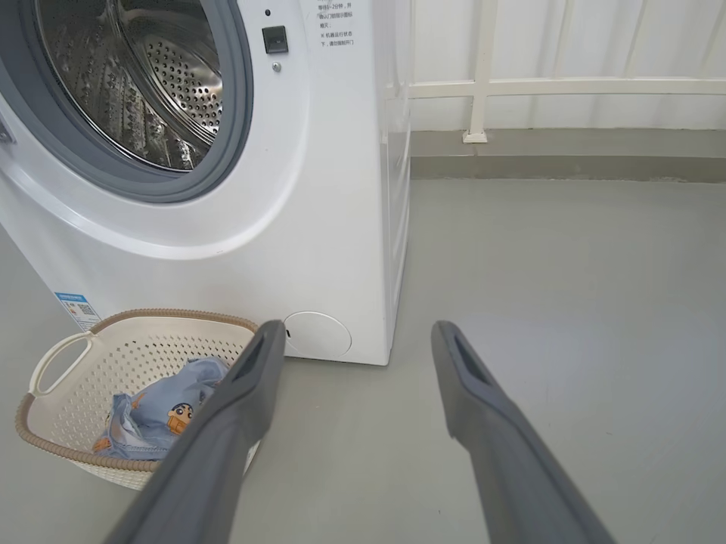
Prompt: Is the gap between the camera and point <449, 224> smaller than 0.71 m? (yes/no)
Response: no

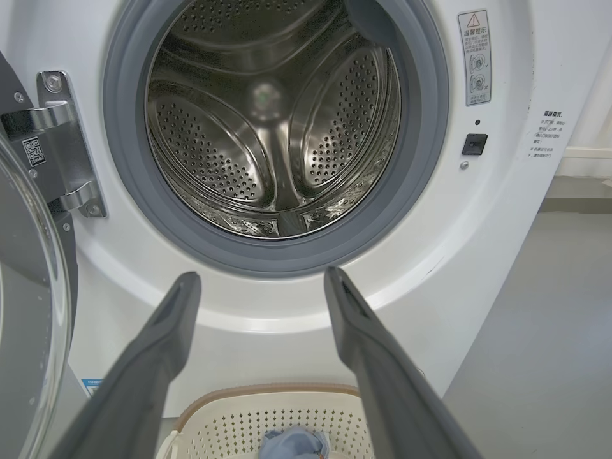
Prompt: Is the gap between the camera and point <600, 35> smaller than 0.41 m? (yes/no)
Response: yes

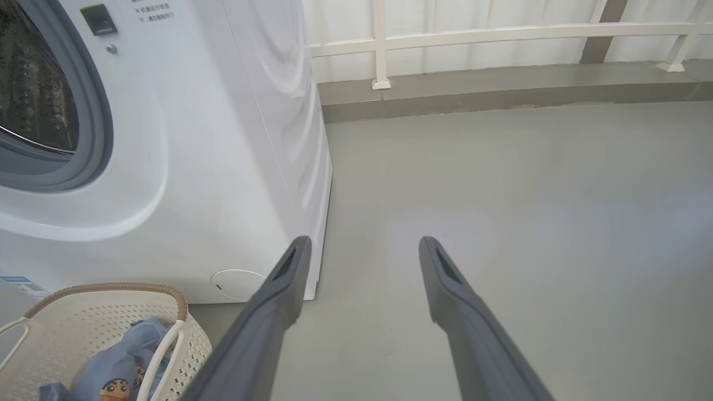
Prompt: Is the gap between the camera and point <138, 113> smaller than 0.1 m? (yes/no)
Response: no

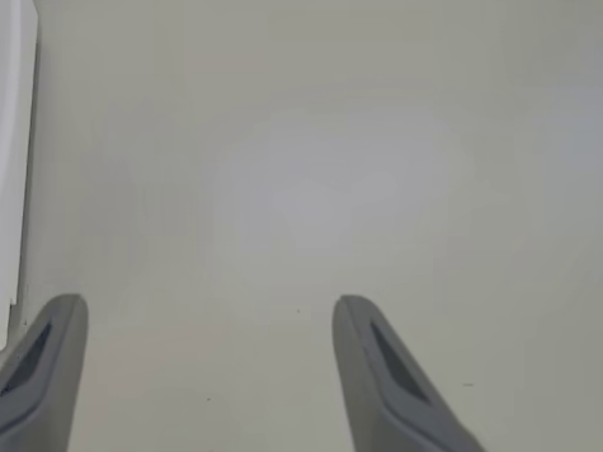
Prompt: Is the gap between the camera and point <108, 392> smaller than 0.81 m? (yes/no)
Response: yes

